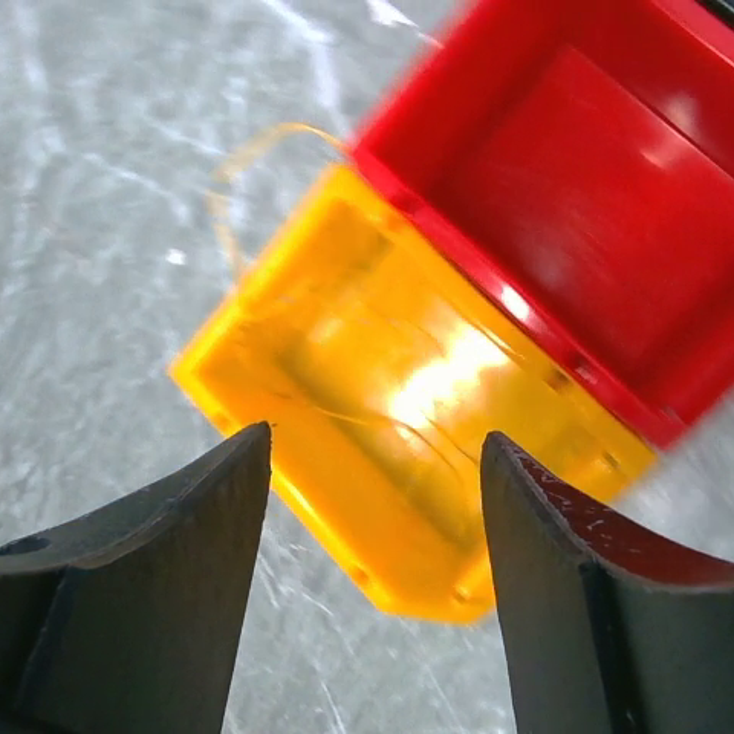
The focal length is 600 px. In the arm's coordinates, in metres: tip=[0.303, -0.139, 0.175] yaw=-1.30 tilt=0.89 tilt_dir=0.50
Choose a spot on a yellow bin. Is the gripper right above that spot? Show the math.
Yellow bin: pixel (355, 343)
Spot straight below the gripper: (476, 398)
Offset right in the picture ≈ -0.065 m
Offset up in the picture ≈ 0.027 m
Picture right, in the arm's axes = (cos(yaw), sin(yaw)) = (cos(-1.30), sin(-1.30)) = (0.267, -0.964)
Picture up, in the arm's axes = (-sin(yaw), cos(yaw)) = (0.964, 0.267)
Move = offset right · picture right + offset up · picture up = -0.065 · (0.267, -0.964) + 0.027 · (0.964, 0.267) = (0.009, 0.070) m
Goal = tip + move = (0.303, -0.139) + (0.009, 0.070) = (0.312, -0.069) m
Distance to move = √(0.009² + 0.070²) = 0.071 m
Lined up (within 0.02 m)? 0.071 ≥ 0.02, so no
